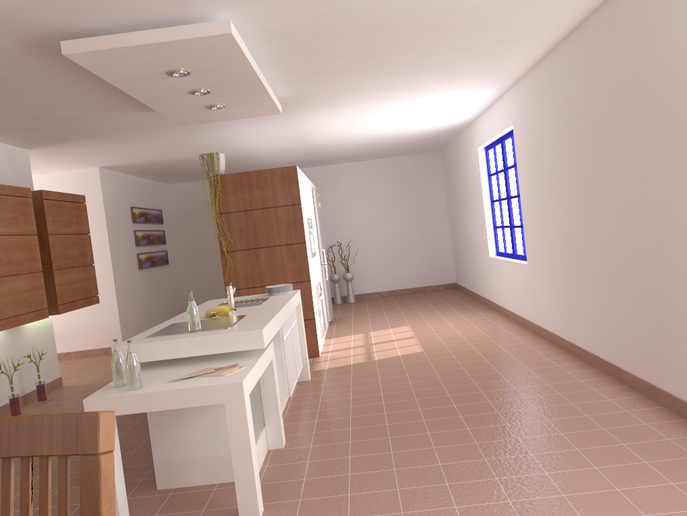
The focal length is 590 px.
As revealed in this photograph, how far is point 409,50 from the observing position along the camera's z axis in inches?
168

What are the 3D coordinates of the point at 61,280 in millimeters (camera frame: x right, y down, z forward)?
(-2757, 220, 5814)

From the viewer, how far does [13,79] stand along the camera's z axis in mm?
3865

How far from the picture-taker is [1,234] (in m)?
4.92

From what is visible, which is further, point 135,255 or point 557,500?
point 135,255

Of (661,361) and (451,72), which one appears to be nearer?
(661,361)

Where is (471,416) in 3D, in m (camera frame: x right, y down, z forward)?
(0.82, 1.01, 3.79)

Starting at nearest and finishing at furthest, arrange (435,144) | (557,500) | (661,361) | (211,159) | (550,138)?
(557,500), (661,361), (550,138), (211,159), (435,144)

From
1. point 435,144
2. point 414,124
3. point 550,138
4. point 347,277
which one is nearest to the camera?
point 550,138

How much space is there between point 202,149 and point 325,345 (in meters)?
2.91

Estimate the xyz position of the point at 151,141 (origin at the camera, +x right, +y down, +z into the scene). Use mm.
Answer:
(-2105, -1279, 6539)

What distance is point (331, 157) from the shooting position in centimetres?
979

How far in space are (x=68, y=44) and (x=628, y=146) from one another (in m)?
3.26

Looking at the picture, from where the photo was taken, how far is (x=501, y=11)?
12.0 ft

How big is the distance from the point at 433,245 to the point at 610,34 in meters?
7.23

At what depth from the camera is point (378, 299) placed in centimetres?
1059

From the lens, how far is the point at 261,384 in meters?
3.61

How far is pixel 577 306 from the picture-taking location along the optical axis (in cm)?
483

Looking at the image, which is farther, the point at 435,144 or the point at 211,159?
the point at 435,144

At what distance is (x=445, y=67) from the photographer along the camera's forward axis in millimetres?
4870

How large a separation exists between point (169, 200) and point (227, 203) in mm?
5055

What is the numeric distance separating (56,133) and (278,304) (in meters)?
2.95

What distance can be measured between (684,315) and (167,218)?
8.91m
